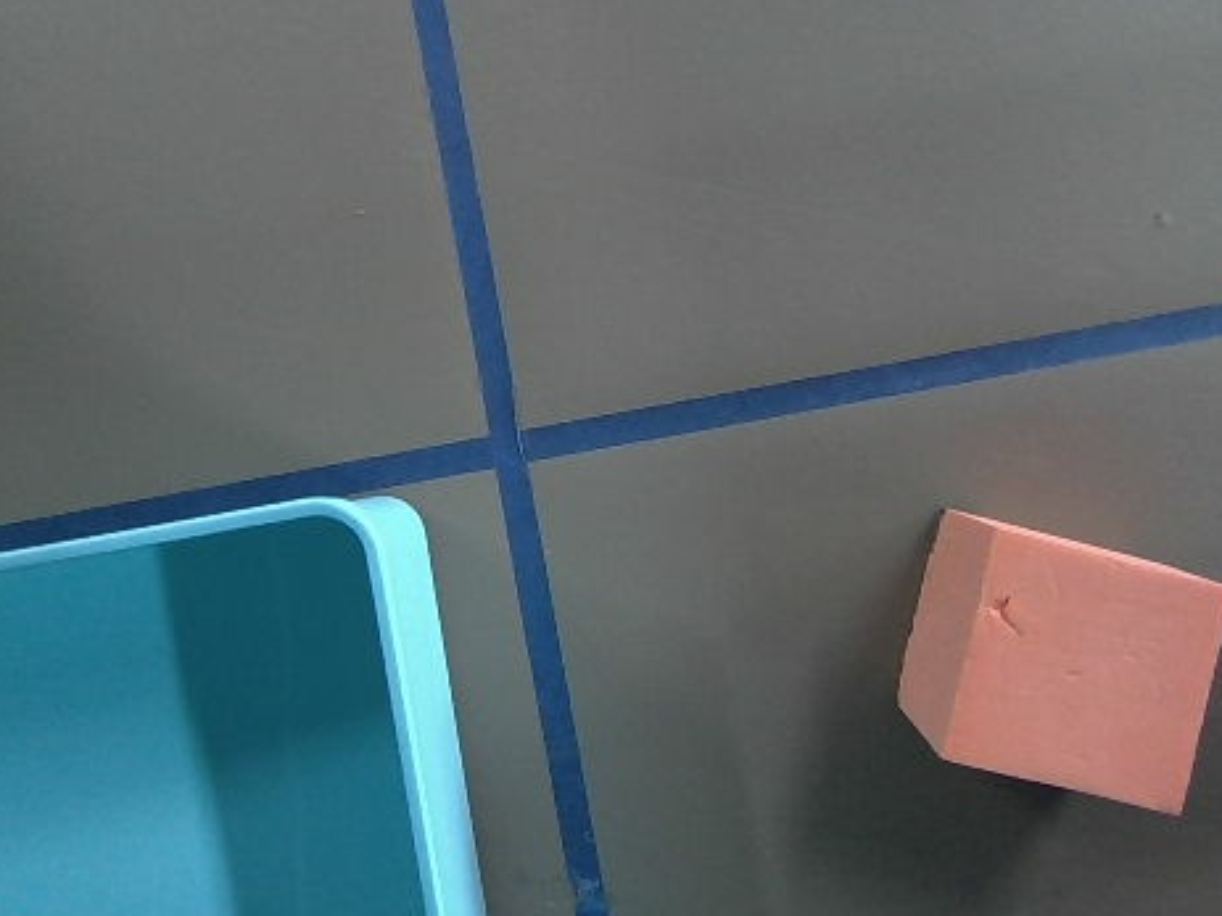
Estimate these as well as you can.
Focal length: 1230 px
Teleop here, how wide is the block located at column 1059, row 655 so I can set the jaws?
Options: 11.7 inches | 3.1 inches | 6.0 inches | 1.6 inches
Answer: 3.1 inches
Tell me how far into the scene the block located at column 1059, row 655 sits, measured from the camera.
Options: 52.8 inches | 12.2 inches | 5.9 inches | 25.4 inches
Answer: 12.2 inches
